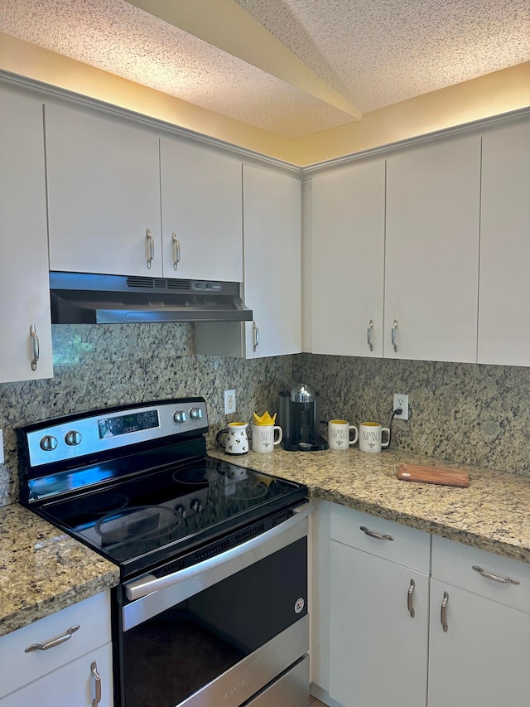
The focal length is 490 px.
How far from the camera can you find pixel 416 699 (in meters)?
1.65

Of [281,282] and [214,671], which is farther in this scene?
[281,282]

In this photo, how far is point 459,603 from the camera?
1.52m

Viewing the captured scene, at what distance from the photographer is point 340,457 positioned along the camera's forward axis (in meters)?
2.20

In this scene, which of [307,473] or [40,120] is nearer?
[40,120]

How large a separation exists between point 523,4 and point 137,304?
1.50 metres

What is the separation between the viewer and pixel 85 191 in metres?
1.56

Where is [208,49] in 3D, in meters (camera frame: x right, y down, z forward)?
(-0.19, -1.02, 1.65)

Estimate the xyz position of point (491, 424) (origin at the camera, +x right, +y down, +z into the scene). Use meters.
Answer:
(0.92, 0.29, 2.01)

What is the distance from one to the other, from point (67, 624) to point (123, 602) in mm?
141

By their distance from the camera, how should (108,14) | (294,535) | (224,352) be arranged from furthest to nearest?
(224,352) → (294,535) → (108,14)

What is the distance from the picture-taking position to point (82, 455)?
1.79 meters

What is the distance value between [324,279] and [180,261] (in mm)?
721

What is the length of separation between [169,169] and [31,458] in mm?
1114

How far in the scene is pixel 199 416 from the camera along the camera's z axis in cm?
220

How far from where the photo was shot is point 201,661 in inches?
58.2

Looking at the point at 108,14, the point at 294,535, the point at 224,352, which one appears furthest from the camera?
the point at 224,352

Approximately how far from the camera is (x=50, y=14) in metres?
1.44

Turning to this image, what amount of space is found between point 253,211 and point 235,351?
60cm

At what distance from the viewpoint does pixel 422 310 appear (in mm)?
1921

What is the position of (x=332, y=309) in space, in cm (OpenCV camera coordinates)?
(30, -20, 222)

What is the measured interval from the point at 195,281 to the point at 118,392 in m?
0.54

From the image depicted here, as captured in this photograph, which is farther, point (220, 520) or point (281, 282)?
point (281, 282)
